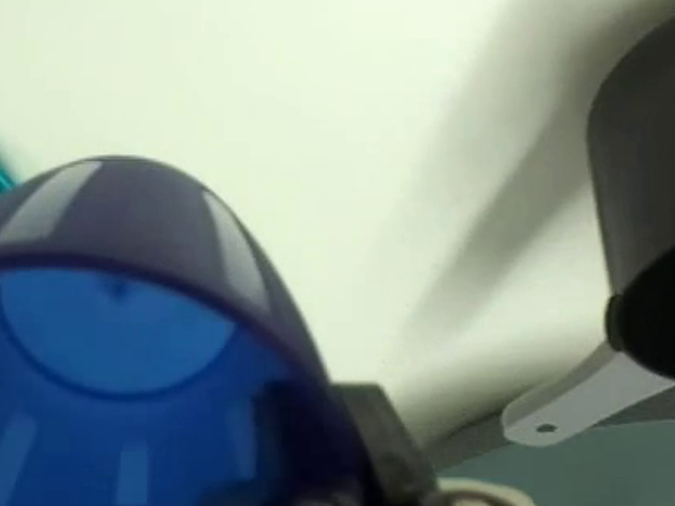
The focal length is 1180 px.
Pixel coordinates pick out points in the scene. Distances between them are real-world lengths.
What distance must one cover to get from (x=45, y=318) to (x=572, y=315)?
33.1cm

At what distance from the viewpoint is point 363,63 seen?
39.6 centimetres

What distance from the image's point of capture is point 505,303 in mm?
497

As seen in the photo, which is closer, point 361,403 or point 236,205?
point 361,403

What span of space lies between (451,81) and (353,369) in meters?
0.161

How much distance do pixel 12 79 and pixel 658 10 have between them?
0.668 feet

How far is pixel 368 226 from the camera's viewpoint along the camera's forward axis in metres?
0.455

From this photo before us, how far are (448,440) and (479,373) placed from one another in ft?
0.116

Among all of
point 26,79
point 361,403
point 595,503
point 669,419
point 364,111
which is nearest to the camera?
point 361,403

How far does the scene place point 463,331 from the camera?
510 mm

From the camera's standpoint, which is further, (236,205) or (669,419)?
(669,419)

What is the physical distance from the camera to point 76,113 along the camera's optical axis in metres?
0.398

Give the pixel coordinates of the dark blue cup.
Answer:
[47, 374]

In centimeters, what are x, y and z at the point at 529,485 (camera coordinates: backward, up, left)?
(-60.4, -11.5, -9.1)

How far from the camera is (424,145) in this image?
0.428 m

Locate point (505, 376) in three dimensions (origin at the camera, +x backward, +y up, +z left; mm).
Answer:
(-536, -54, -70)

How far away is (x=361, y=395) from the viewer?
0.166 meters

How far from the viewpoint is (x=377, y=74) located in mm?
402
